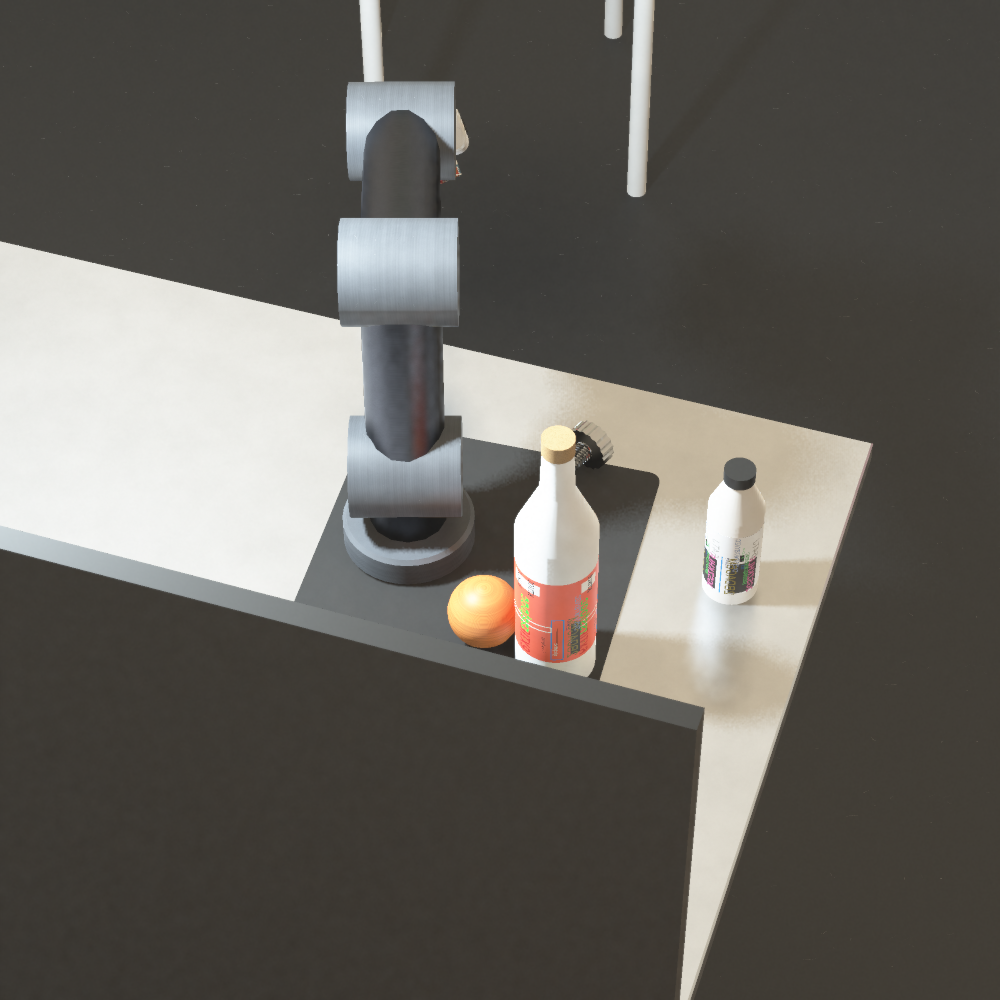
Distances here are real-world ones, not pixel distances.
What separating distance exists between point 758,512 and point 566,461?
264mm

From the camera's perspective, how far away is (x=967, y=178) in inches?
150.50

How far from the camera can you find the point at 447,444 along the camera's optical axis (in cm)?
240.8

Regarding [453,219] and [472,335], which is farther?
[472,335]

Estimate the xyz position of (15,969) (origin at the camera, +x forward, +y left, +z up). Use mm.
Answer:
(2297, 434, -421)

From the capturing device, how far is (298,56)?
13.221 ft

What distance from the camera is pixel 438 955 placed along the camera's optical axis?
203.9cm

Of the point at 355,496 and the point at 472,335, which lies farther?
the point at 472,335

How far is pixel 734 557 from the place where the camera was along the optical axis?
95.21 inches

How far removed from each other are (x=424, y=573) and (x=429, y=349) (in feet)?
0.81

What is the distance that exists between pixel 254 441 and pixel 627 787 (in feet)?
3.06

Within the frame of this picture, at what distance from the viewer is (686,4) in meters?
4.11

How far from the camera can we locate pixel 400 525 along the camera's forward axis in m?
2.46

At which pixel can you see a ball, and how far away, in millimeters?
[482,611], 2384 millimeters

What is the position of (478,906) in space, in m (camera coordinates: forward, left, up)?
(1.967, 0.016, -0.312)

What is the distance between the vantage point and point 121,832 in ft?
6.77

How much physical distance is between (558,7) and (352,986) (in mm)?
2330

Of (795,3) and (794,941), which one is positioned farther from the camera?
(795,3)
